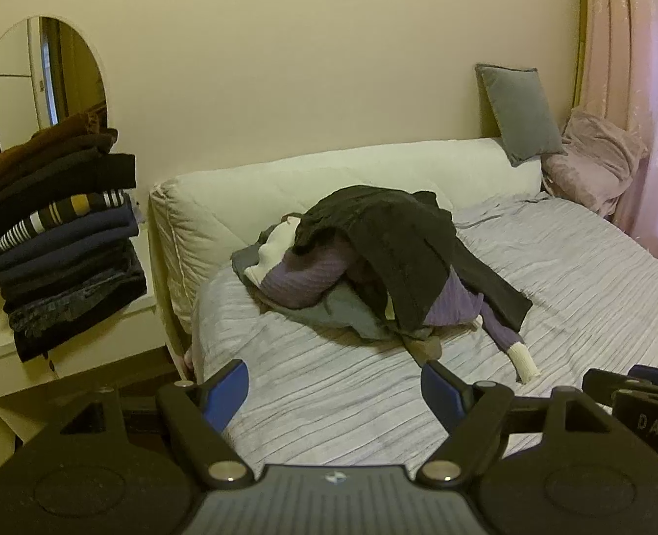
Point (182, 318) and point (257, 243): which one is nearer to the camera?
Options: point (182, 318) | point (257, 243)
point (257, 243)
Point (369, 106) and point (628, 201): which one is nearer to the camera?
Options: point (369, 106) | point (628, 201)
point (369, 106)
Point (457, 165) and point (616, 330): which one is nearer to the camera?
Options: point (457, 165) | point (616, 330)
point (616, 330)
